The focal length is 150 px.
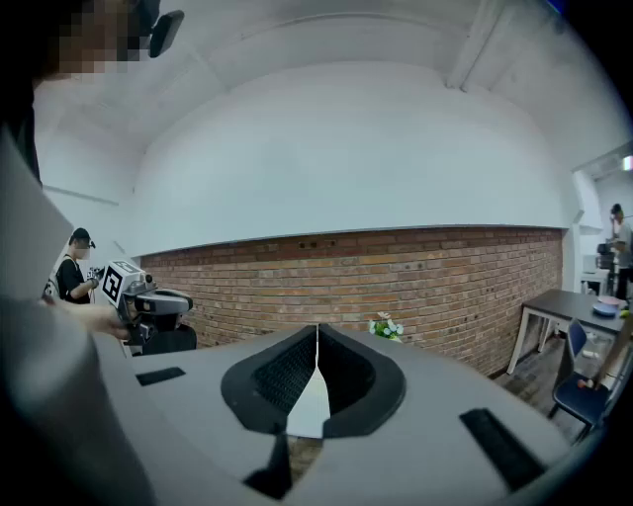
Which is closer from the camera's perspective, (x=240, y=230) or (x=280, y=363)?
(x=280, y=363)

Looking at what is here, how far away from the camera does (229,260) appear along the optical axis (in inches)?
40.61

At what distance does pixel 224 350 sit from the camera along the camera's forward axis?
0.057 metres

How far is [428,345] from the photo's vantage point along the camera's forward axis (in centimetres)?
79.0

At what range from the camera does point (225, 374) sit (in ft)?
0.138

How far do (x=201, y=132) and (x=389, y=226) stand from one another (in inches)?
66.96

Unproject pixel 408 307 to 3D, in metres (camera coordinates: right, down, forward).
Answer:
(0.577, 0.340, 0.828)

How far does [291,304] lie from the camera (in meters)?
0.946

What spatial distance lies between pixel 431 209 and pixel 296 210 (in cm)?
75.3

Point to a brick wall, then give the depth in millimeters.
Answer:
(444,278), 796 millimeters

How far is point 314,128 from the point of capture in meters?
0.787

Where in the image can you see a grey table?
(569, 300)

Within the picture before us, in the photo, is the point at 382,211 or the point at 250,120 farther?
the point at 250,120

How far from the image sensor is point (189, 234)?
91.8 centimetres

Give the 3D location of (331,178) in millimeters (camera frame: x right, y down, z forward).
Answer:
(80, -417, 772)

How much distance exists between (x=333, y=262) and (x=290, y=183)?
53.5 centimetres

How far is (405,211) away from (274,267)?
0.853 m

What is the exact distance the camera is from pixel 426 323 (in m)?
0.802

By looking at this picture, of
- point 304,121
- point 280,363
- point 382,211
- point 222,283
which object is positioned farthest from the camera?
point 222,283
